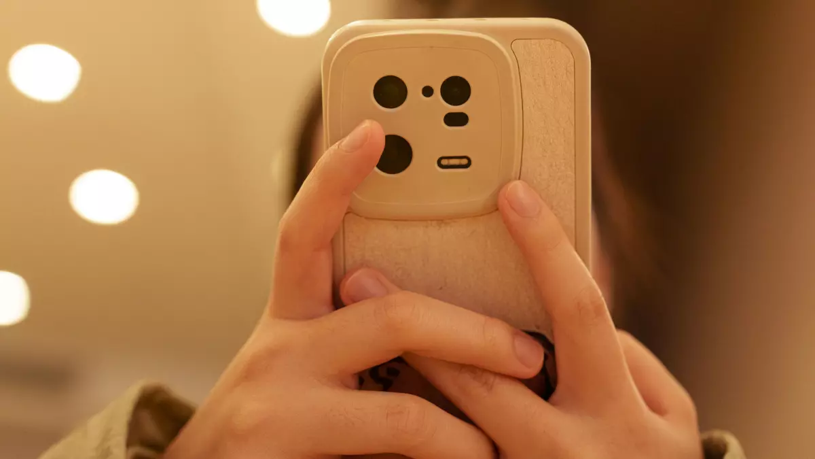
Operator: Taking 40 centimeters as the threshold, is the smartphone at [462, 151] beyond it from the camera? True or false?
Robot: false
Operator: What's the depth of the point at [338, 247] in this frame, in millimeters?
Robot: 180 millimeters
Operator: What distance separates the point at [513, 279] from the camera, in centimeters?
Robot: 18.3 centimeters
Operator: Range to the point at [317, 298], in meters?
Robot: 0.178 meters
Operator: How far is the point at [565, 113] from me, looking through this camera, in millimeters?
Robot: 175 millimeters
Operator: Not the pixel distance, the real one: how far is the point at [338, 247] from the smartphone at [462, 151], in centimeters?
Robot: 4.7 centimeters
